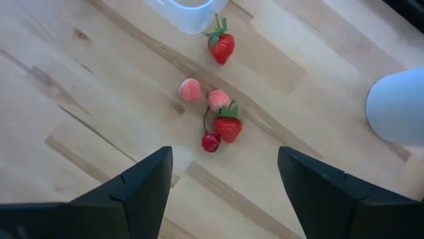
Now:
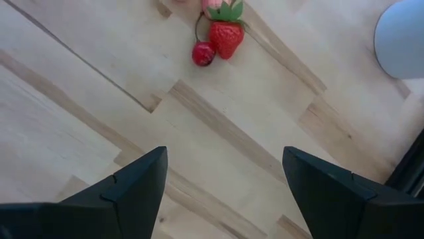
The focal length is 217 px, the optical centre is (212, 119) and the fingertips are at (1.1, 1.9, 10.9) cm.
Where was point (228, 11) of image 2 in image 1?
[227, 111]
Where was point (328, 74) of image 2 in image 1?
[323, 144]
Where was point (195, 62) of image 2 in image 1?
[205, 149]
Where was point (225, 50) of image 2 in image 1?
[228, 138]
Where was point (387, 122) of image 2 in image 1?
[389, 184]
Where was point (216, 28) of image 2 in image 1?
[219, 124]
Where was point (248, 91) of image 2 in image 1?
[251, 165]
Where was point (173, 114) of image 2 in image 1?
[190, 188]
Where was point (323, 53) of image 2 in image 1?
[316, 127]
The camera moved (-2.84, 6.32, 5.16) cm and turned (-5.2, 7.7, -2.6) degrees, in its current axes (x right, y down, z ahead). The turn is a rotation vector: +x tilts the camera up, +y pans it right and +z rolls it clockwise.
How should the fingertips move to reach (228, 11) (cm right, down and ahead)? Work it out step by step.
Same point in image 1: (227, 111)
Lens distortion: small
Without the rotation = (227, 111) rotated by (5.2, -7.7, 2.6) degrees = (199, 91)
Disparity in y = 91 - 11 = 80 px
Pixels from centre = 91 - 119 = -28 px
Depth = (focal length * move down - pixels from centre * move ahead) / disparity = (217 * 6.32 - (-28) * 5.16) / 80 = (1371.44 - (-144.48)) / 80 = 1515.92 / 80 = 18.9 cm
Right of the camera = (x - centre x) * depth / focal length = (228 - 212) * 18.9 / 217 = 1.4 cm
Down from the camera = (y - centre y) * depth / focal length = (11 - 119) * 18.9 / 217 = -9.4 cm
From the fingertips = (right, down, depth) - fingertips = (1.4, -9.4, 18.9) - (1.1, 1.9, 10.9) = (0.3, -11.3, 8.0) cm
Is that point where the fingertips would close? no
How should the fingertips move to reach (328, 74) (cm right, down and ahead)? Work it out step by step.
Same point in image 1: (323, 144)
Lens distortion: small
Without the rotation = (323, 144) rotated by (5.2, -7.7, 2.6) degrees = (287, 127)
Disparity in y = 127 - 74 = 53 px
Pixels from centre = 127 - 119 = 8 px
Depth = (focal length * move down - pixels from centre * move ahead) / disparity = (217 * 6.32 - 8 * 5.16) / 53 = (1371.44 - 41.28) / 53 = 1330.16 / 53 = 25.1 cm
Right of the camera: about 13.6 cm
Down from the camera: about -5.3 cm
From the fingertips = (right, down, depth) - fingertips = (13.6, -5.3, 25.1) - (1.1, 1.9, 10.9) = (12.5, -7.2, 14.2) cm
Is that point where the fingertips would close? no
